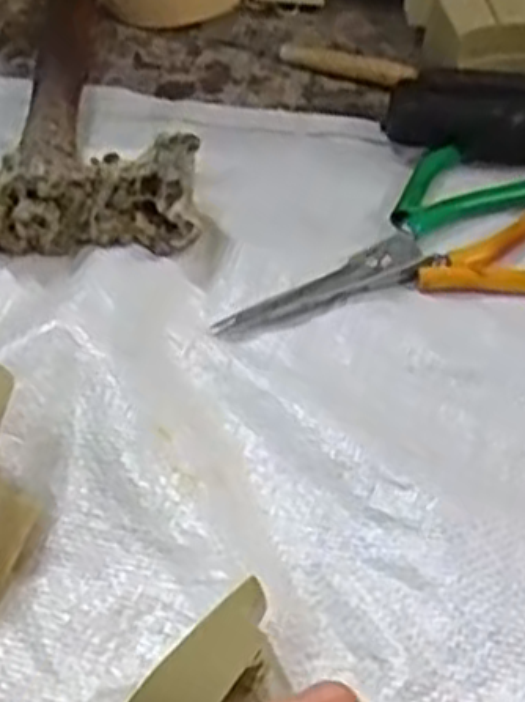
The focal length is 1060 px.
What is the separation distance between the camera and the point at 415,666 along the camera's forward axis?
1.016 ft

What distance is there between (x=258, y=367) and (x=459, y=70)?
20.6 cm

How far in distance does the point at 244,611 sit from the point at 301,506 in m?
0.078

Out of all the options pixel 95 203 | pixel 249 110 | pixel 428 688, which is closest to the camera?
pixel 428 688

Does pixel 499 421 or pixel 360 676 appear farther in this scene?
pixel 499 421

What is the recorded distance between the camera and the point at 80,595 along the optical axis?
1.110ft

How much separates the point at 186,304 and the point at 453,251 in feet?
0.379

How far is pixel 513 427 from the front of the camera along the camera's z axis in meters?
0.388

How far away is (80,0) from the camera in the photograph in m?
0.633

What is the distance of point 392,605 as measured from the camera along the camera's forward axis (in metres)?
0.327

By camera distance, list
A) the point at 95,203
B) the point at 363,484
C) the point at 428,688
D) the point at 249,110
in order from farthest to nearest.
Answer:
the point at 249,110 → the point at 95,203 → the point at 363,484 → the point at 428,688

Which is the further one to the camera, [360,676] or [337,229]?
[337,229]

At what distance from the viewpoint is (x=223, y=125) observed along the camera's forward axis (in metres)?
0.536

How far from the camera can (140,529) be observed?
1.153 ft

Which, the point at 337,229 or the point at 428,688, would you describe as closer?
the point at 428,688

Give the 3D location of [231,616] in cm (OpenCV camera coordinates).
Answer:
(-0.9, 7.4, 28.8)

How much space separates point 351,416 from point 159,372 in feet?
0.247

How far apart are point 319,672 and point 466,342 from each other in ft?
0.522

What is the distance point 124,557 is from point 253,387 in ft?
0.289

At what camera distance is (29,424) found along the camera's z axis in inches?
15.42

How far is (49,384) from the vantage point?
1.305 ft

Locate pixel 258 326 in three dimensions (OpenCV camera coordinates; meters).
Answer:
(-0.001, -0.009, 0.430)

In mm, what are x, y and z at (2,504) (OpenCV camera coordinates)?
(-84, 50, 341)
